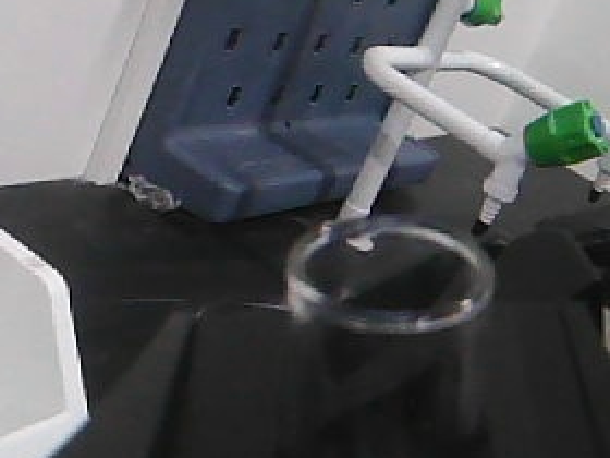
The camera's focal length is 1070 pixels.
> The spot at pixel (79, 29) vs the spot at pixel (262, 432), which is nearer the lens?
The spot at pixel (262, 432)
> Please compute the straight-line distance between the spot at pixel (262, 432) and the tube at (391, 376).
0.5 inches
> Can you tell me which is farther away, the tube at (391, 376) or the spot at pixel (560, 42)?
The spot at pixel (560, 42)
> From the camera, how far is the spot at pixel (432, 31)?
35.0 inches
> I want to know how far the spot at pixel (46, 308) is from the camera.
20.0 inches
> Which sits in front relative to the camera, the spot at pixel (142, 393) or the spot at pixel (192, 5)?
The spot at pixel (142, 393)
> distance from the spot at pixel (142, 393) to the spot at pixel (192, 5)?
30.1 inches
